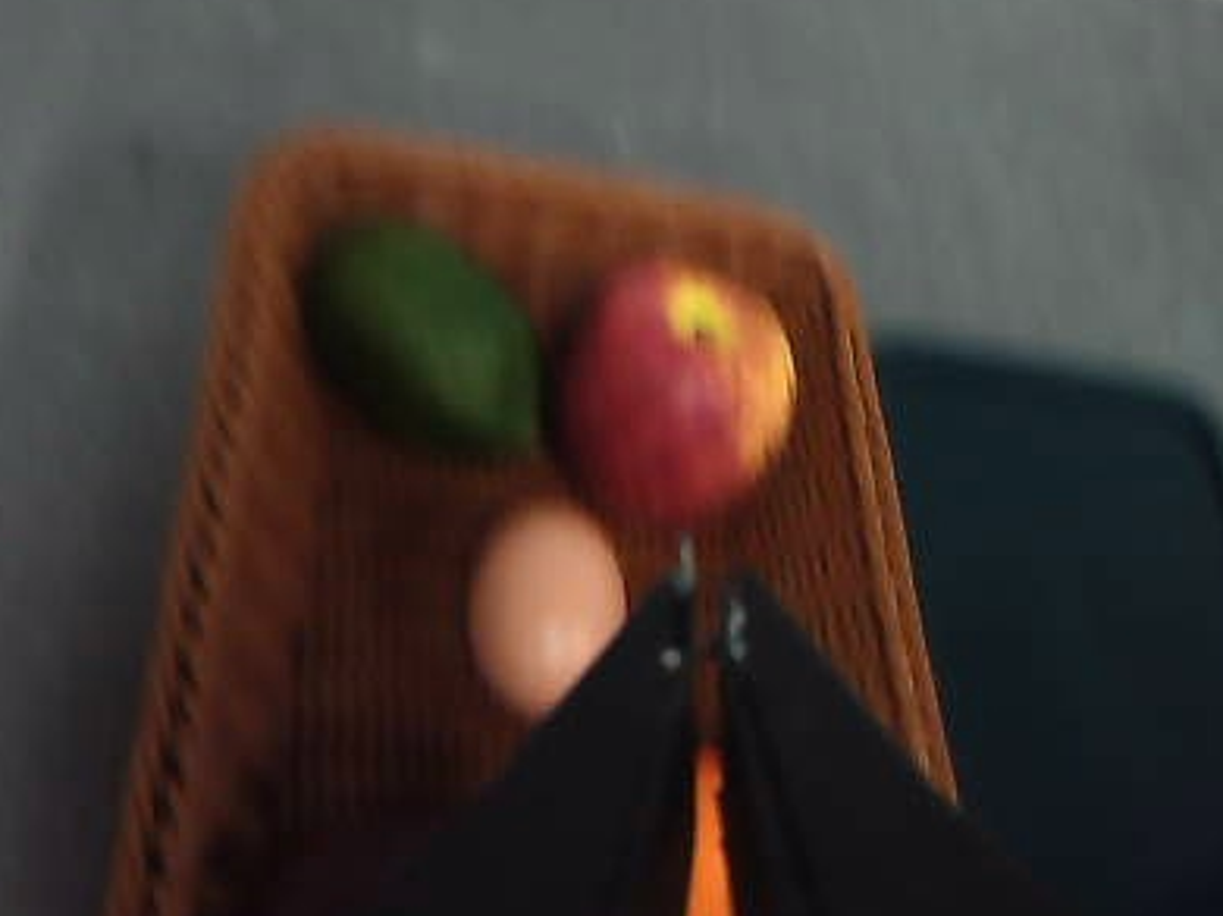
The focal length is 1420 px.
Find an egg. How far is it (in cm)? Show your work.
Location: (544, 585)
Opposite edges: (480, 671), (600, 526)
Span in pixels = sqrt((600 - 480)**2 + (671 - 526)**2) = 188 px
Physical span ~ 5.1 cm
Distance from the camera = focal length * physical span / span in pixels = 1420 * 5.1 / 188 = 38.5 cm
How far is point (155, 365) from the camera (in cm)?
43.9
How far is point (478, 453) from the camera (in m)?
0.418
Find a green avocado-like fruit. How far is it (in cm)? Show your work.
Location: (418, 334)
Opposite edges: (312, 338), (534, 338)
Span in pixels = 534 - 312 = 222 px
Physical span ~ 6.4 cm
Distance from the camera = focal length * physical span / span in pixels = 1420 * 6.4 / 222 = 40.9 cm
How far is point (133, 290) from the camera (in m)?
0.452
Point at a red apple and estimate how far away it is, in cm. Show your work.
Location: (675, 371)
Opposite edges: (653, 522), (699, 272)
Span in pixels = sqrt((699 - 653)**2 + (522 - 272)**2) = 254 px
Physical span ~ 7.7 cm
Distance from the camera = focal length * physical span / span in pixels = 1420 * 7.7 / 254 = 43.0 cm
